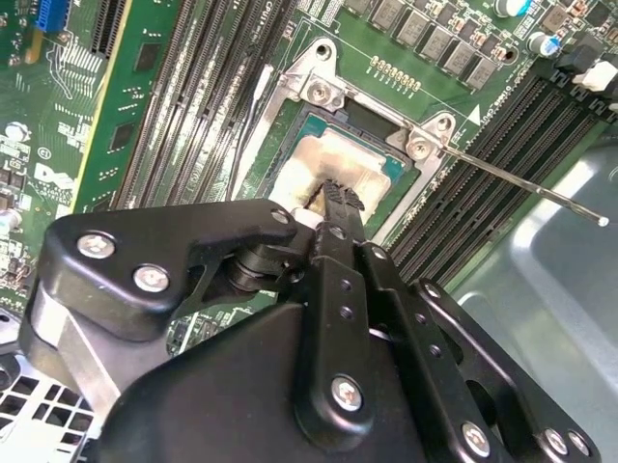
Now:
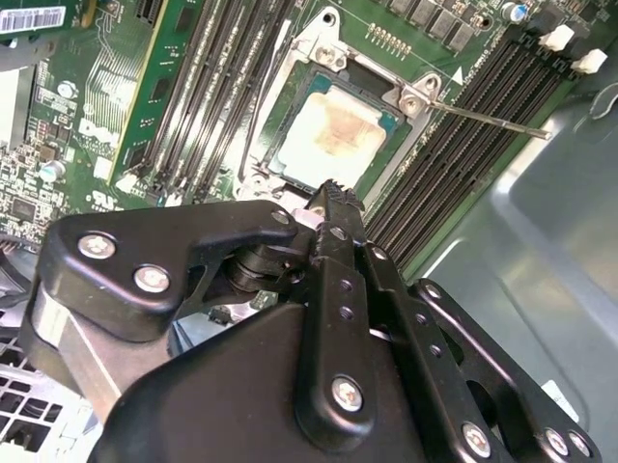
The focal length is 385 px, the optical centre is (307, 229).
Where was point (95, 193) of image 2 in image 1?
hidden
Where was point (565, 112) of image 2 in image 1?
[598, 154]
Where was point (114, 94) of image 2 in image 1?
[73, 136]
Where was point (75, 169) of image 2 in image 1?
[33, 218]
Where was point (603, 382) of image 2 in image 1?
out of view
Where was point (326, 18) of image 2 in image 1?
[320, 51]
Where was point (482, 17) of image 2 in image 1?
[505, 49]
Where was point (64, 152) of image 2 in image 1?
[19, 200]
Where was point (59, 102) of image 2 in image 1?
[9, 145]
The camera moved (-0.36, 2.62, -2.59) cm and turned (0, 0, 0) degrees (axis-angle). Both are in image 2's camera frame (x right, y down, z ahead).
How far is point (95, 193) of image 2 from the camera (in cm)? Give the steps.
Match in image 1: hidden, so can't triangulate
Estimated depth ≈ 20.6 cm
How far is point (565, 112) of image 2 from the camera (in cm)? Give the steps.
Match in image 1: (598, 154)
Lens distortion: small
Without the rotation = (598, 154) rotated by (0, 0, 0) degrees = (598, 154)
Disparity in y = 154 - 112 = 42 px
Pixels from centre = 154 - 229 = -75 px
Depth = (focal length × move down - pixels from centre × move ahead) / disparity = (385 × 2.62 - (-75) × (-2.59)) / 42 = (1008.7 - 194.25) / 42 = 814.45 / 42 = 19.4 cm
